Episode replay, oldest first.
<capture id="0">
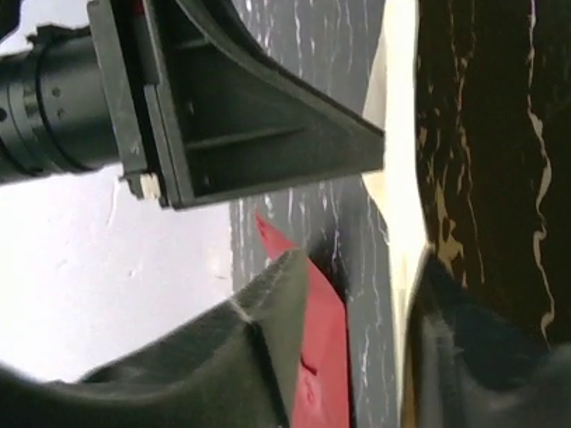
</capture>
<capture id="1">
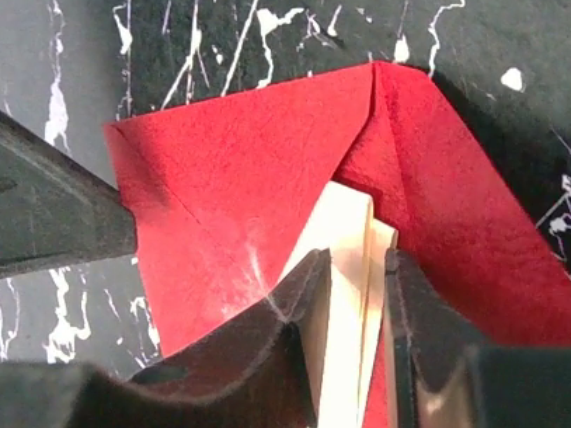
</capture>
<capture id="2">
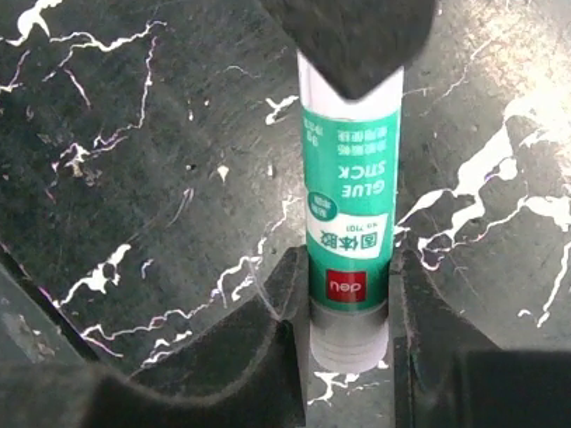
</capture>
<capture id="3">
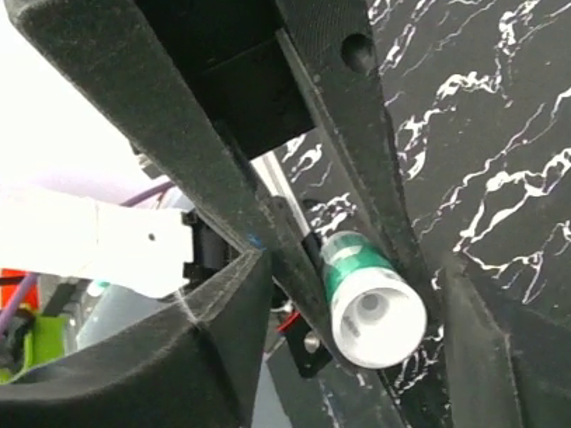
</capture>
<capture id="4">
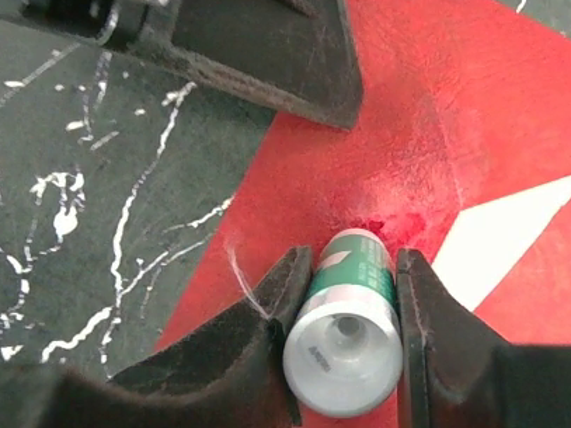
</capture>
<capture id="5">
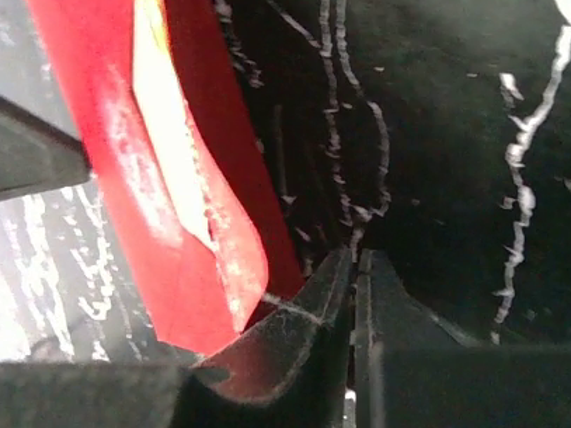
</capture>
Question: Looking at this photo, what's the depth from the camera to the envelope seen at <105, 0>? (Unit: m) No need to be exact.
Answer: 0.19m or so.

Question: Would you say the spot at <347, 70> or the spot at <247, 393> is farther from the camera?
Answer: The spot at <347, 70> is deeper.

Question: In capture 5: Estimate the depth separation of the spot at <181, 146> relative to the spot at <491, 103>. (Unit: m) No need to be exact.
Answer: The gap is 0.08m.

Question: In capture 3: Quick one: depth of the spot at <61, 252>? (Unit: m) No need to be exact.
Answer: That's 0.47m.

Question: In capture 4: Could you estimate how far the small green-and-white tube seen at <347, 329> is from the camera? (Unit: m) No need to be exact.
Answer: Close to 0.11m.

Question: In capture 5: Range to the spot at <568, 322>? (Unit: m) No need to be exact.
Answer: Roughly 0.12m from the viewpoint.

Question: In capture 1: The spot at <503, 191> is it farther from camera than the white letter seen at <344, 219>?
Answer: No

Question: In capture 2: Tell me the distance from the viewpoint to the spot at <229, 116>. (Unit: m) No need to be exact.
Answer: The depth is 0.25m.

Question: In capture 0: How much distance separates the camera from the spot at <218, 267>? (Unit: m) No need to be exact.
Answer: I'd say 0.87m.

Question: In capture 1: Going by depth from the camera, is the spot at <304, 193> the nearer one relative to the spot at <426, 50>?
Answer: No

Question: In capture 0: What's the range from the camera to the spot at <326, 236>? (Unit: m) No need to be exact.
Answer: That's 0.39m.

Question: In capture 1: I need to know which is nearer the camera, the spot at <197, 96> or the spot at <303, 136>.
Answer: Should be the spot at <303, 136>.

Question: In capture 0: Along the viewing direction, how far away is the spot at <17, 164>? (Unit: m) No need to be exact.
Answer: The camera is 0.28m from the spot at <17, 164>.

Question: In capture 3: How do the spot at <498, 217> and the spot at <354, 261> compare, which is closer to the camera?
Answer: That would be the spot at <354, 261>.

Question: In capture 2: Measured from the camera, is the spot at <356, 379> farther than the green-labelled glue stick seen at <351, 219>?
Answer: Yes

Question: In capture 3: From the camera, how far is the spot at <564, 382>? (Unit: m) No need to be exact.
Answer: It's roughly 0.06m from the lens.

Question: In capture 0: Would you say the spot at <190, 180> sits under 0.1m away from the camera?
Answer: No

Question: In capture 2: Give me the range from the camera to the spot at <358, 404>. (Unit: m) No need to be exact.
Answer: 0.26m.

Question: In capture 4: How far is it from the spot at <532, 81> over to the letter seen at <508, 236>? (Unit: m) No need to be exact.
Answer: About 0.05m apart.

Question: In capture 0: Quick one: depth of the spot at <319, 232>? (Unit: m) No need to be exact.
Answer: Depth: 0.40m.

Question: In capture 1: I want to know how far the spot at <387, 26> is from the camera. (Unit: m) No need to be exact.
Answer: Around 0.13m.

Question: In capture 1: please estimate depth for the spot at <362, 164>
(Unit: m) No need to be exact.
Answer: Its depth is about 0.15m.

